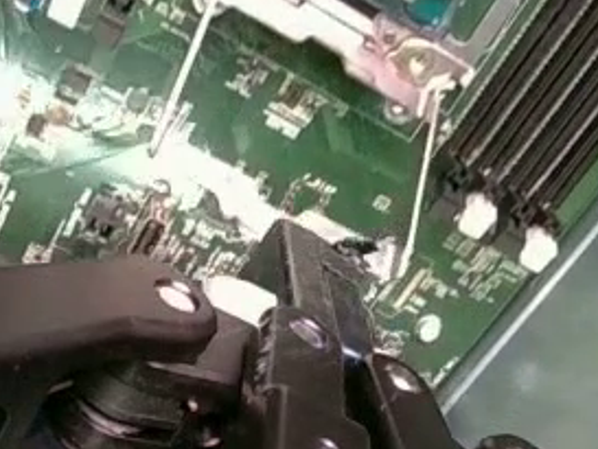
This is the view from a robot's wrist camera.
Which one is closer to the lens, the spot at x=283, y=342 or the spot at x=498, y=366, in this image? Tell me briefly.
Should be the spot at x=283, y=342.
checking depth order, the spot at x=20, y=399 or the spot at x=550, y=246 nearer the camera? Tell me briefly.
The closer one is the spot at x=20, y=399.
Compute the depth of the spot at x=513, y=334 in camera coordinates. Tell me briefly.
Around 25.7 cm.
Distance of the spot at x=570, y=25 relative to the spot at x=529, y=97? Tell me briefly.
Just about 1.9 cm.
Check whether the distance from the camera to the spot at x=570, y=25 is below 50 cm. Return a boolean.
true
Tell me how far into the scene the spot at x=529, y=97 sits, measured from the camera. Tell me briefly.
It's about 23.2 cm away.
